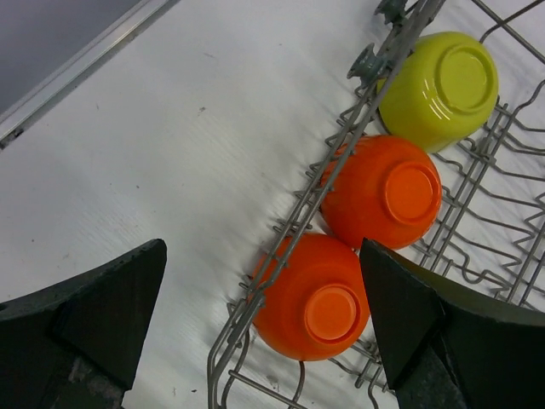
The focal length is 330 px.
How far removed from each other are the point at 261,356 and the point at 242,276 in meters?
0.077

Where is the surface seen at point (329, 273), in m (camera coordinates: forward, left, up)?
(0.254, -0.040, -0.051)

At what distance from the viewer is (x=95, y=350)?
0.092m

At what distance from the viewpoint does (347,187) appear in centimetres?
26.5

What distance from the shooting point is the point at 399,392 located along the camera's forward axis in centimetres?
10.2

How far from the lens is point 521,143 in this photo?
0.353 meters

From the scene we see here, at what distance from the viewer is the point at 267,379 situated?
0.999 ft

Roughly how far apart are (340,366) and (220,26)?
333 mm

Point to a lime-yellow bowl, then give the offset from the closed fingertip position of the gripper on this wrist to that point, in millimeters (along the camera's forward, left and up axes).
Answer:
(438,84), offset (121, -140, 124)

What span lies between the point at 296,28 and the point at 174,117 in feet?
0.457

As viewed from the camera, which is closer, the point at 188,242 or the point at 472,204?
the point at 188,242

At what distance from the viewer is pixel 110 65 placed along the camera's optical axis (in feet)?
0.897

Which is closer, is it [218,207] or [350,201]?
[350,201]

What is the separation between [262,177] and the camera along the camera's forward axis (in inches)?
11.84

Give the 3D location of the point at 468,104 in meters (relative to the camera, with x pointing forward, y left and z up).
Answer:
(0.277, -0.161, 0.086)

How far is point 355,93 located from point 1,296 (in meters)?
0.348

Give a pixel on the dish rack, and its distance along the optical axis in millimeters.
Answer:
(340, 162), 224 millimeters

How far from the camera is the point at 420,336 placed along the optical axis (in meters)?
0.086
